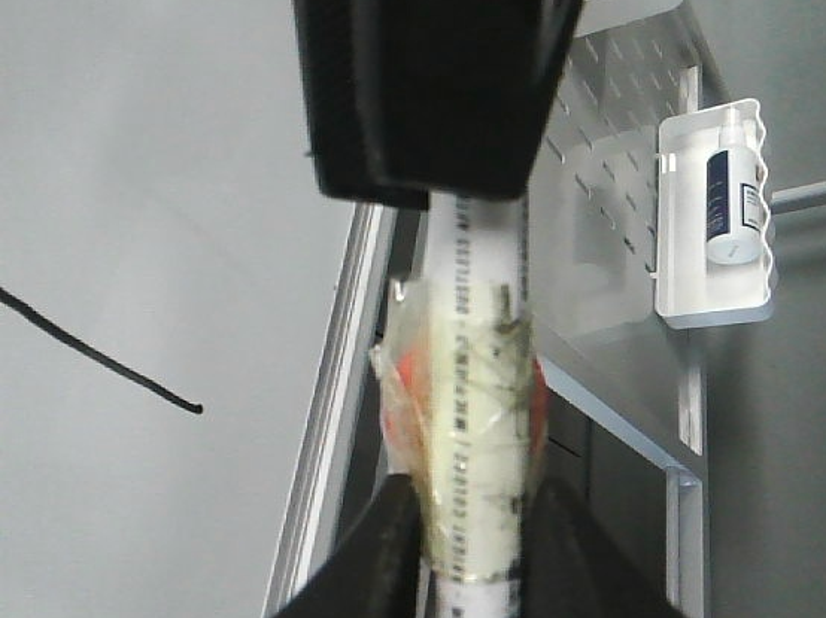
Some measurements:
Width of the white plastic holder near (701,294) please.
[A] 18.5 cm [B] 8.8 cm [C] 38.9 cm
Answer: [B] 8.8 cm
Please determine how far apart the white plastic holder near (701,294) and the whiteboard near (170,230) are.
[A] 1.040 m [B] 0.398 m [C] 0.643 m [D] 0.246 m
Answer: [B] 0.398 m
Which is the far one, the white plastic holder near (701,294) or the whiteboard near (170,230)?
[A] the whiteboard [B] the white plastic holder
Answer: [B] the white plastic holder
